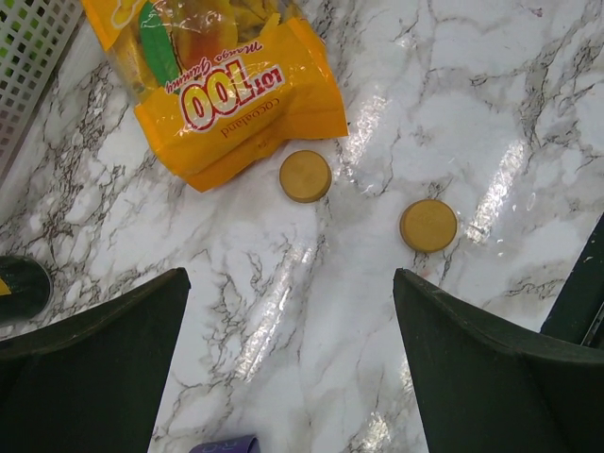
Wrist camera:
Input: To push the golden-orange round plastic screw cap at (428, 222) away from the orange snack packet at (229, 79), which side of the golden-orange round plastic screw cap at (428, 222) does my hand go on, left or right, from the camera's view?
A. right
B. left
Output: B
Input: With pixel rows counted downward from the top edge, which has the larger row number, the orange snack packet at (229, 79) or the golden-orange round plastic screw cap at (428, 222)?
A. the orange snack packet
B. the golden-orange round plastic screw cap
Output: B
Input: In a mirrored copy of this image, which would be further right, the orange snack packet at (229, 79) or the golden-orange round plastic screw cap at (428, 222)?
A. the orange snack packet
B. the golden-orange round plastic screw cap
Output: A
